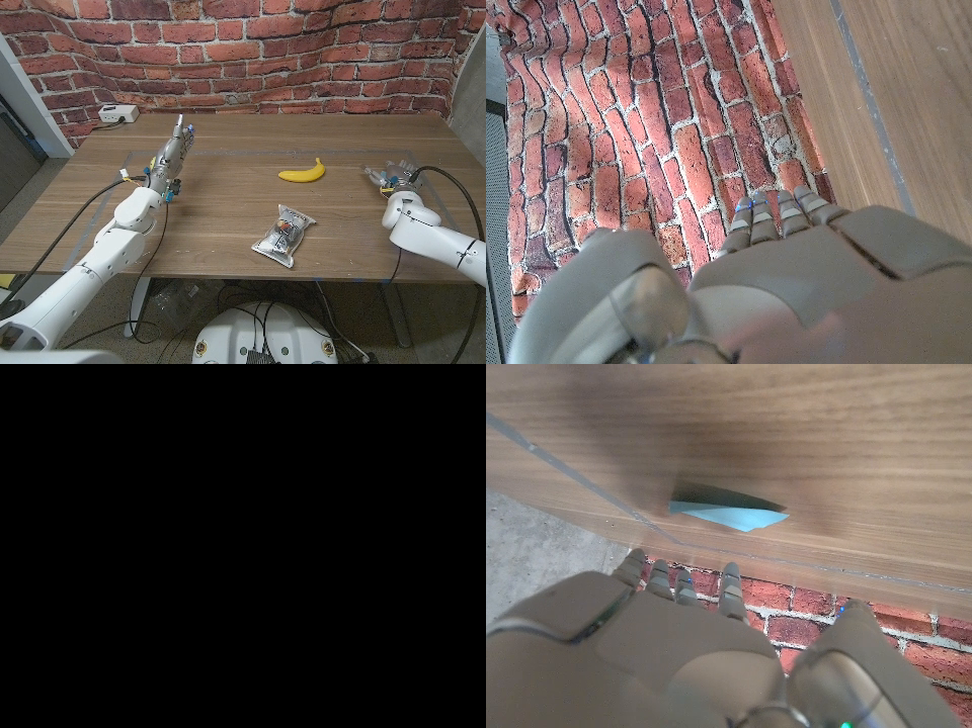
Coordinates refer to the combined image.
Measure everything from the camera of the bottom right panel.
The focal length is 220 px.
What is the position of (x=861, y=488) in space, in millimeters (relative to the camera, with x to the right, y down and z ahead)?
(64, -26, 113)

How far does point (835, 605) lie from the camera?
53.5cm

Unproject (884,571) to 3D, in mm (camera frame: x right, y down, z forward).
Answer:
(165, 26, 245)

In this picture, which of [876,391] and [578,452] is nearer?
[876,391]

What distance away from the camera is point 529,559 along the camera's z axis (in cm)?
34.2

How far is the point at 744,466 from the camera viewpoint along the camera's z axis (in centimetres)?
11.6

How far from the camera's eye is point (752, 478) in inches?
4.92

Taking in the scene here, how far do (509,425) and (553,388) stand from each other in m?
0.06

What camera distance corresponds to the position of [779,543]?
8.99 inches

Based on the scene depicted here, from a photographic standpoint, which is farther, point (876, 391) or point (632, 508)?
point (632, 508)

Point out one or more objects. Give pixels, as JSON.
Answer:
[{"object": "sticky note", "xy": [727, 515]}]

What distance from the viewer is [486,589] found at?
29.6 cm

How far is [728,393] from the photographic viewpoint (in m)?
0.08

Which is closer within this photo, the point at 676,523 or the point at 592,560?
the point at 676,523

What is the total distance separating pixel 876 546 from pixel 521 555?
45.9cm

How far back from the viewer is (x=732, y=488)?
140mm

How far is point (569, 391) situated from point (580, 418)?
16 millimetres

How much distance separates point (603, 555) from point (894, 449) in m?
0.52
